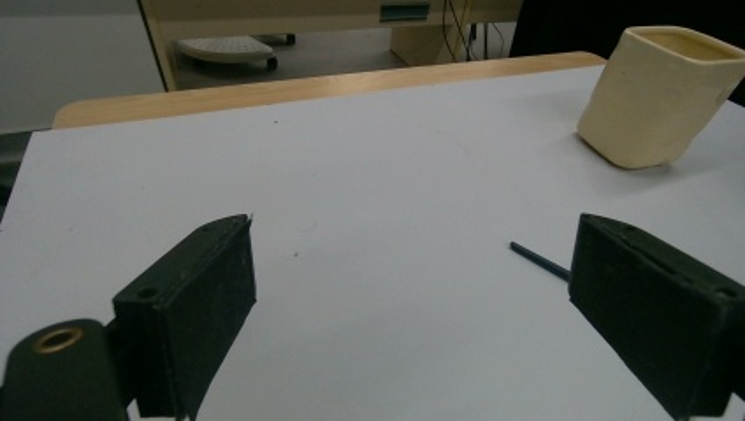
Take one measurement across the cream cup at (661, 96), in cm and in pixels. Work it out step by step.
Physical size ≈ 13.8 cm
Opposite edges: (626, 167), (694, 32)
Apparent size = √((694 − 626)² + (167 − 32)²) = 151 px
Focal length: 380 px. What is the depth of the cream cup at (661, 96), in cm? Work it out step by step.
Distance = focal length × physical size ÷ apparent size = 380 × 13.8 ÷ 151 = 34.7 cm
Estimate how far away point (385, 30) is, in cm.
238.7
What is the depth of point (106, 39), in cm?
114.9
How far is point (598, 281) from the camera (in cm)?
8.6
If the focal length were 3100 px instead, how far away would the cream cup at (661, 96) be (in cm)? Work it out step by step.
Distance = focal length × physical size ÷ apparent size = 3100 × 13.8 ÷ 151 = 283.3 cm
